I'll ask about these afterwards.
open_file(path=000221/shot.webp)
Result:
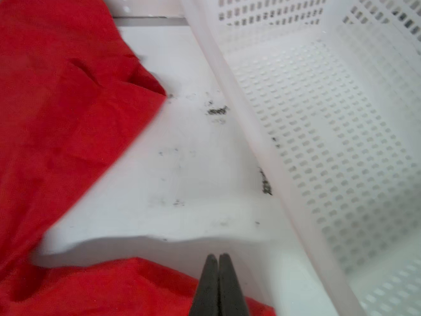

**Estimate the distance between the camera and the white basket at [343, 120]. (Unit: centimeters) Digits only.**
26.8

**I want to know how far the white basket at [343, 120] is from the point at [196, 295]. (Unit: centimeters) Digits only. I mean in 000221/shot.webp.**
27.7

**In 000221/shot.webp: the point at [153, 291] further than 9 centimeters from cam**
Yep.

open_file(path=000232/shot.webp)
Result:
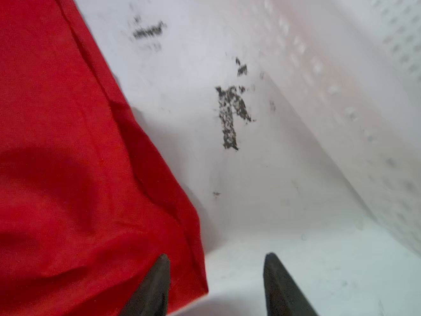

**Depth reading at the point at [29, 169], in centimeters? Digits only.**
14.0

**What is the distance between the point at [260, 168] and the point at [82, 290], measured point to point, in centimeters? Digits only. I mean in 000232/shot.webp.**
12.8

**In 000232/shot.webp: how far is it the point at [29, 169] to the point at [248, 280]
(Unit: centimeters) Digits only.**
15.4

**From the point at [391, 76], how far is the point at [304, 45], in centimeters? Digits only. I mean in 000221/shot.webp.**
11.8

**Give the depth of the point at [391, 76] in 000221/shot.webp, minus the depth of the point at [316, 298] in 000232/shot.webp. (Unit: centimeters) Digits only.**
12.0

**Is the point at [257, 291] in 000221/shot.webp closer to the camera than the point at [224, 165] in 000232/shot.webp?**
Nope.

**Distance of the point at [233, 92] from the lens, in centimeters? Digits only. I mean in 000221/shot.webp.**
15.5

